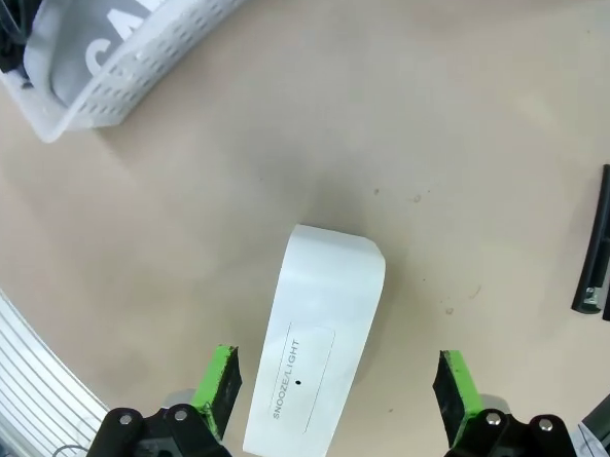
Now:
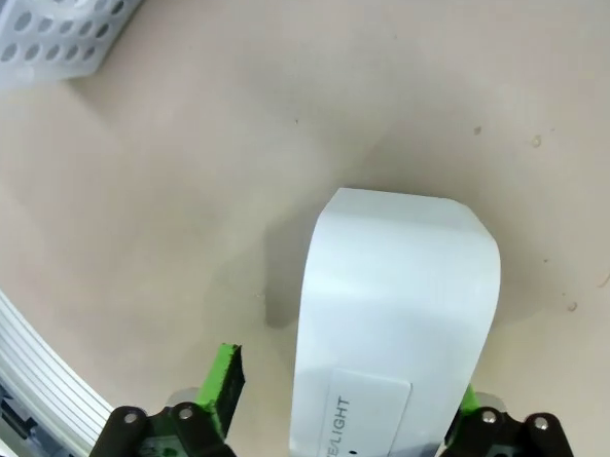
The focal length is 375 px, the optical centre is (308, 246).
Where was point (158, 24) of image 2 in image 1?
[174, 99]
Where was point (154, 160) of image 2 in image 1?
[160, 196]
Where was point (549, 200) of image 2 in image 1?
[426, 238]
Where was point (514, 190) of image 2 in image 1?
[401, 231]
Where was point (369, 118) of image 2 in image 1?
[309, 182]
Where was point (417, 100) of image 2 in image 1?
[340, 172]
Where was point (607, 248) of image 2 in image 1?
[472, 270]
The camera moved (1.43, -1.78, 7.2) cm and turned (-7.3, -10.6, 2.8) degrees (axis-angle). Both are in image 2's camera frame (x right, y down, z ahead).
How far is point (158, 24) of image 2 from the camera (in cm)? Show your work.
Same point in image 1: (174, 99)
Lens distortion: too large to triangulate
Depth ≈ 12.4 cm
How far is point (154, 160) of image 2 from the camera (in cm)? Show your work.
Same point in image 1: (160, 196)
Lens distortion: too large to triangulate
Depth ≈ 14.7 cm
